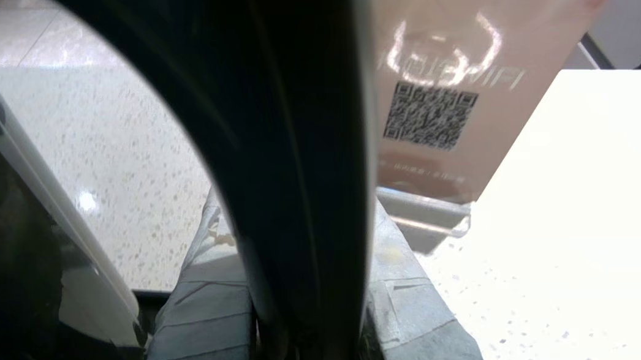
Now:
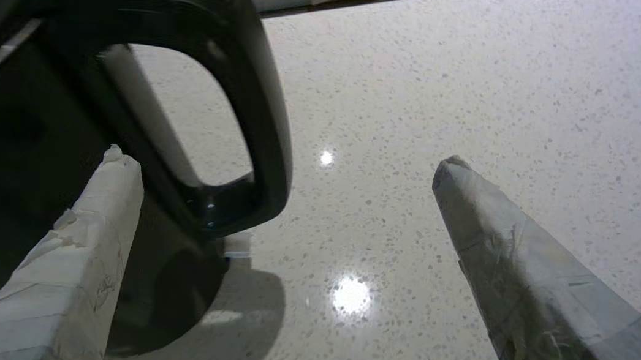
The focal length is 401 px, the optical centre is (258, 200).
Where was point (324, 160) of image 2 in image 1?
out of view
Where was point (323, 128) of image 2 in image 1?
out of view
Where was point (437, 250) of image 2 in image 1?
out of view
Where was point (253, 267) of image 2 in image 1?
out of view
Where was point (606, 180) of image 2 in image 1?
out of view
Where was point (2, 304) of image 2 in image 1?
on the gripper
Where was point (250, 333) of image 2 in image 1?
out of view
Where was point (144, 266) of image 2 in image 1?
out of view
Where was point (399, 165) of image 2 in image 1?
out of view
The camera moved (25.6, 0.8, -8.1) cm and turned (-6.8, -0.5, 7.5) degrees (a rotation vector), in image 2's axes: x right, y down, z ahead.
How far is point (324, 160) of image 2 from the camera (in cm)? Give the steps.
Same point in image 1: out of view, so can't triangulate
Depth by eye ≈ 32.4 cm
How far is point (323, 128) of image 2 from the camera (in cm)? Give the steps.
Same point in image 1: out of view, so can't triangulate
Depth by eye ≈ 34.1 cm
